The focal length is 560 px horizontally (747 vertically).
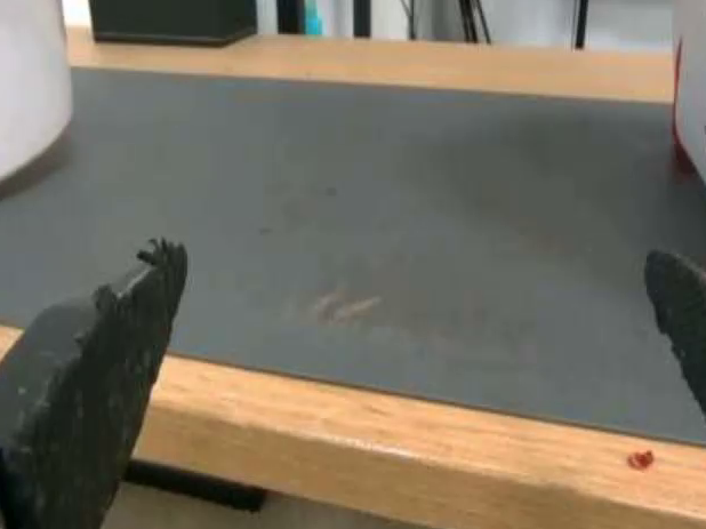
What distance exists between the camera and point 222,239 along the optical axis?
0.309 metres

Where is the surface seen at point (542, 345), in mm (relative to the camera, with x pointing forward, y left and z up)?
(229, -78, -25)

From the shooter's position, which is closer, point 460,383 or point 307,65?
point 460,383

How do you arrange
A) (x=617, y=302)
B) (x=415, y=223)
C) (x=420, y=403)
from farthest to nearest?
(x=415, y=223)
(x=617, y=302)
(x=420, y=403)

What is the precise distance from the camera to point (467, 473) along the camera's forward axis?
0.184m

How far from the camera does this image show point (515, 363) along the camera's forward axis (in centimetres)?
22.0

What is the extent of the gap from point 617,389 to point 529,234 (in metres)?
0.108

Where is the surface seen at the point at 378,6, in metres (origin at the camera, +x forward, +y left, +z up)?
(1.837, -0.086, 0.637)

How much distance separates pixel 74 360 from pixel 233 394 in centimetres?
13.3

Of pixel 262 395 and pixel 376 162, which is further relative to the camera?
pixel 376 162

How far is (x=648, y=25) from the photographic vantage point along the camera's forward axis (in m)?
2.696

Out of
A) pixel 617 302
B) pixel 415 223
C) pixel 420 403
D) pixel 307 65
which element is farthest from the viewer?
pixel 307 65

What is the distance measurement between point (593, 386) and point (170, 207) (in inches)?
9.87

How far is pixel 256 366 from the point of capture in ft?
0.739

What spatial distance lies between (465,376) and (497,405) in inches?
0.66

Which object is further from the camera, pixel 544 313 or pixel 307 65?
pixel 307 65

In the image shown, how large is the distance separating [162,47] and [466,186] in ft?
1.814

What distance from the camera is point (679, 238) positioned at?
0.298 metres

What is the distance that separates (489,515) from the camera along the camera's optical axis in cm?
18.7

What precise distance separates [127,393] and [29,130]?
12.55 inches

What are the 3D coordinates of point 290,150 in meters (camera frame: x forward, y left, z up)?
(0.415, 0.045, 0.063)

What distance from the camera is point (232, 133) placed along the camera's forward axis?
17.82 inches

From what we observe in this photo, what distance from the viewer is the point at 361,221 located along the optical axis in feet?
1.057
